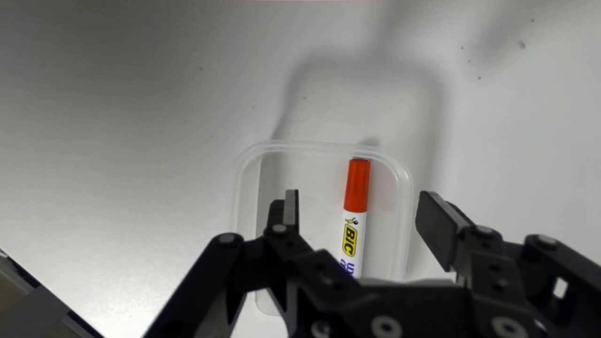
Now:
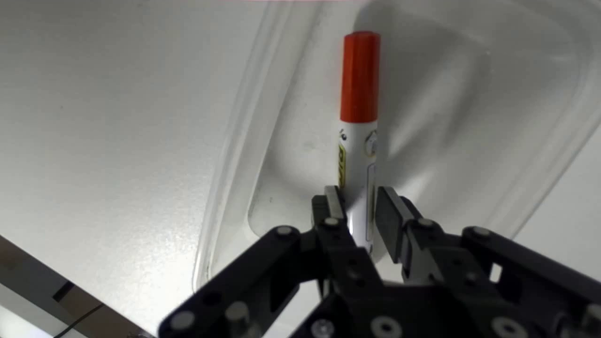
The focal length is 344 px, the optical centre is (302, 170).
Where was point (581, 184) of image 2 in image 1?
hidden
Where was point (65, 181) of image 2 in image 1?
[119, 252]
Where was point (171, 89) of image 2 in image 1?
[213, 192]
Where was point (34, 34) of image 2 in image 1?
[125, 152]
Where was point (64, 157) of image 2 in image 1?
[123, 234]
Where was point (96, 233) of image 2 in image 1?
[133, 293]
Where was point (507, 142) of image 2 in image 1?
hidden
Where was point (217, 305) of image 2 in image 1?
on the gripper
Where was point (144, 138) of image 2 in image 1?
[187, 223]
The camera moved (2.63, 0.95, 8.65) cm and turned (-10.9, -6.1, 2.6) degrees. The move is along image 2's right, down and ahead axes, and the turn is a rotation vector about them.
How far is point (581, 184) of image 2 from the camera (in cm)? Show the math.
Match in image 1: hidden, so can't triangulate
Depth by eye ≈ 17.8 cm
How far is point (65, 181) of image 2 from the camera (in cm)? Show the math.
Match in image 1: (119, 252)
Lens distortion: small
Without the rotation = (119, 252) rotated by (10.9, 6.1, -2.6) degrees = (170, 190)
Parallax in x = 170 − 65 = 105 px
Pixels from centre = 170 − 302 = -132 px
Depth = (focal length × move right − pixels from centre × move ahead) ÷ parallax = (344 × 2.63 − (-132) × 8.65) ÷ 105 = (904.72 − (-1141.8)) ÷ 105 = 2046.52 ÷ 105 = 19.5 cm
